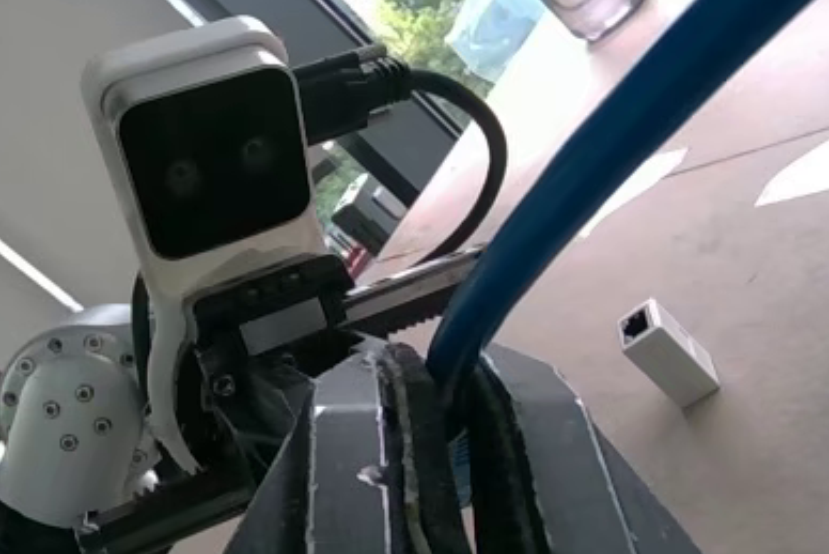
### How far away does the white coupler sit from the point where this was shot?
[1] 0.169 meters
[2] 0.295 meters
2

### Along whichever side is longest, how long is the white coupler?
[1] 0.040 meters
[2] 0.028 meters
1

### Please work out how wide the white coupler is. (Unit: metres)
0.020 meters.

